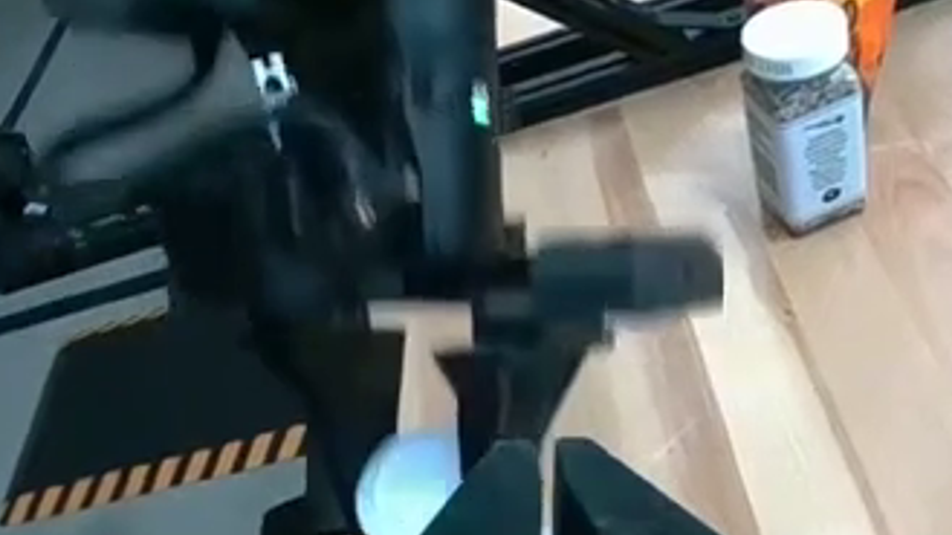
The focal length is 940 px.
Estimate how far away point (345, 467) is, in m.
0.304
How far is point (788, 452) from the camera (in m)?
0.395
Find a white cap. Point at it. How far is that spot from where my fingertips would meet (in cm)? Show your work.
Where the fingertips would meet: pixel (541, 472), depth ≈ 10.9 cm
White cap: pixel (797, 36), depth ≈ 40.9 cm
Ahead = object depth - fingertip depth = 40.9 - 10.9 = 30.0 cm
Right of the fingertips ≈ 14.1 cm
Down from the fingertips ≈ -14.0 cm
Total distance = √(ahead² + right² + down²) = √(30.0² + 14.1² + (-14.0)²) = 36.0 cm
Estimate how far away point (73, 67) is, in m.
3.036
